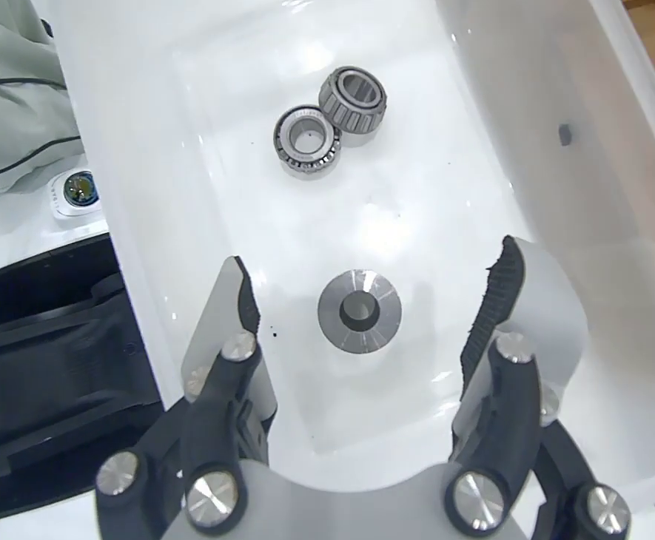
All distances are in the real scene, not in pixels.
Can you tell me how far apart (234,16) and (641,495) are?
0.305 metres

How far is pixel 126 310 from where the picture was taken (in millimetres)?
558

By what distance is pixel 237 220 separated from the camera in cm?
21.4

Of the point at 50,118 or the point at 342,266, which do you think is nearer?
the point at 342,266

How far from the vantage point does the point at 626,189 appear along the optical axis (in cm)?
12.2

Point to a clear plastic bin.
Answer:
(639, 124)

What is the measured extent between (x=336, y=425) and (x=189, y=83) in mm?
225

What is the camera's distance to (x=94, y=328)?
545 millimetres

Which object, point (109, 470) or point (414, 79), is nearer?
point (109, 470)

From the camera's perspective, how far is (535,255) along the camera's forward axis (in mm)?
94

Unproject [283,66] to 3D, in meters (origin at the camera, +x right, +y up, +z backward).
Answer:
(-0.028, 0.125, -0.213)

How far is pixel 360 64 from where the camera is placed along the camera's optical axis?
207mm

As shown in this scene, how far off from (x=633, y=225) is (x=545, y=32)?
89 mm

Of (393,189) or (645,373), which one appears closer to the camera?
(645,373)

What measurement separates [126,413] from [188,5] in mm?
560

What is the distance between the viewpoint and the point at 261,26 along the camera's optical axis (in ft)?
0.703

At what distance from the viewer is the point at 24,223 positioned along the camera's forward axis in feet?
1.563

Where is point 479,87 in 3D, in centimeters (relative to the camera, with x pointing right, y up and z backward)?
(8.8, 10.8, -19.4)
